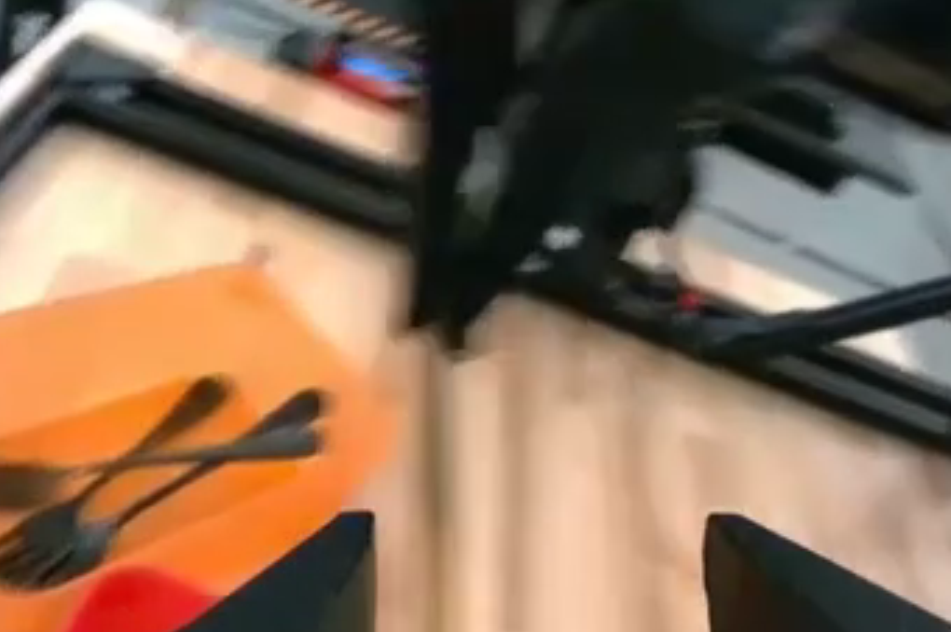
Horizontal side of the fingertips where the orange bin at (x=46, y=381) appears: left
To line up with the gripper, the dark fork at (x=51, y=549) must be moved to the right in this image.
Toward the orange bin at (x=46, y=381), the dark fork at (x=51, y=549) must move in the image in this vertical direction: up.
